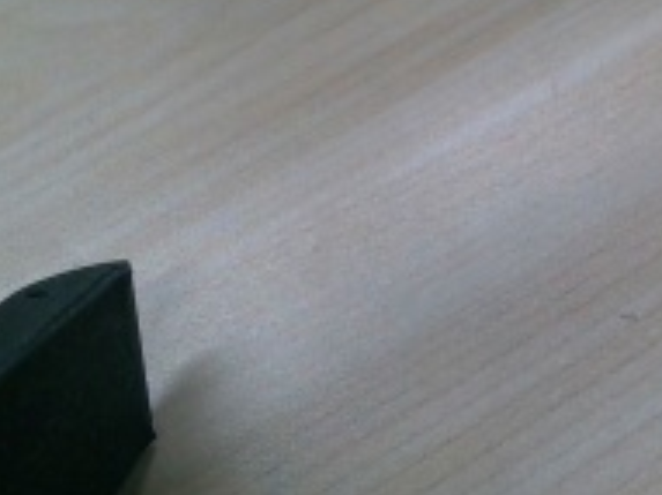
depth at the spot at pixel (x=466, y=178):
0.120 m
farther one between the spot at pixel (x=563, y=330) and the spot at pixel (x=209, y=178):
the spot at pixel (x=209, y=178)
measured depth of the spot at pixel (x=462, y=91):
0.128 m
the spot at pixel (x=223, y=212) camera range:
0.124 m
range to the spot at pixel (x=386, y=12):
0.139 m
